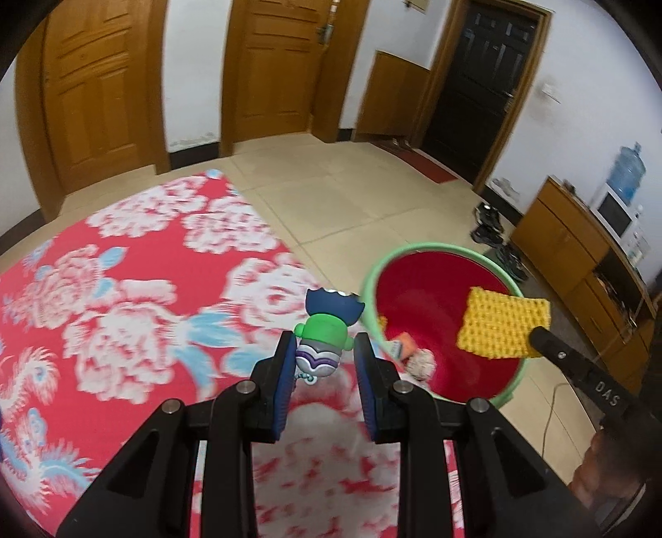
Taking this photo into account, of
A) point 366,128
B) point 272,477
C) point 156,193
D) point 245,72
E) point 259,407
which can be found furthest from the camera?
point 366,128

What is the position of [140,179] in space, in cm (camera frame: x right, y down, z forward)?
(-117.7, -59.2, 119.2)

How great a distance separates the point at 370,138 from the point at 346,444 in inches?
95.13

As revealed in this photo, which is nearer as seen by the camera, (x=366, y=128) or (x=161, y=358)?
(x=161, y=358)

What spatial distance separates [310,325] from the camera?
118 millimetres

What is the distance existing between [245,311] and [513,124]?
7.583 ft

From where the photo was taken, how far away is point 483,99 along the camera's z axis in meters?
1.56

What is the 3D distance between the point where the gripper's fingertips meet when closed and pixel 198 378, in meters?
0.10

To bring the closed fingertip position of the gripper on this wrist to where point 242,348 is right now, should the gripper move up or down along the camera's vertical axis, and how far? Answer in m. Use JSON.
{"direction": "down", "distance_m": 0.021}

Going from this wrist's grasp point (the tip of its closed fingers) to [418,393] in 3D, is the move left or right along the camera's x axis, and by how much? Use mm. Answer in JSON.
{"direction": "right", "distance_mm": 30}

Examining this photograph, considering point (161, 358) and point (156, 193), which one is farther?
point (156, 193)

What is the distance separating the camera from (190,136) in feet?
4.04

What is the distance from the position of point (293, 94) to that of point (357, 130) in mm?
646

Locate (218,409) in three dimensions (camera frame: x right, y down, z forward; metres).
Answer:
(-0.033, 0.041, 0.065)

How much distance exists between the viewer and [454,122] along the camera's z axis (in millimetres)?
1921

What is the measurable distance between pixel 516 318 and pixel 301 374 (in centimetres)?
17.0

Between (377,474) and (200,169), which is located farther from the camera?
(200,169)

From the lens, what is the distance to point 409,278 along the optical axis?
0.38 meters

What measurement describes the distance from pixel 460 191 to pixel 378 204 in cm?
96.7

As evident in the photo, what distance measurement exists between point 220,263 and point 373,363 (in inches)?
7.28

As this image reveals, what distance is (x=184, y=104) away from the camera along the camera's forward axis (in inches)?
41.13

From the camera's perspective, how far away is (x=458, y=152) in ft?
6.66

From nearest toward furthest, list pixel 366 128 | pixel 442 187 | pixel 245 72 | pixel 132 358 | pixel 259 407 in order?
pixel 259 407 < pixel 132 358 < pixel 245 72 < pixel 442 187 < pixel 366 128

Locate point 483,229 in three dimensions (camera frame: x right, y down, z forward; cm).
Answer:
(95.9, -27.2, 134.4)

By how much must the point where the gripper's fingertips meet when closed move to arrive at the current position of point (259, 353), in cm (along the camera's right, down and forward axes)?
(-5.1, 2.4, 4.7)

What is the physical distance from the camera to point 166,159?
1.22 m

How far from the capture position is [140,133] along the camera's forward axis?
1.11 m
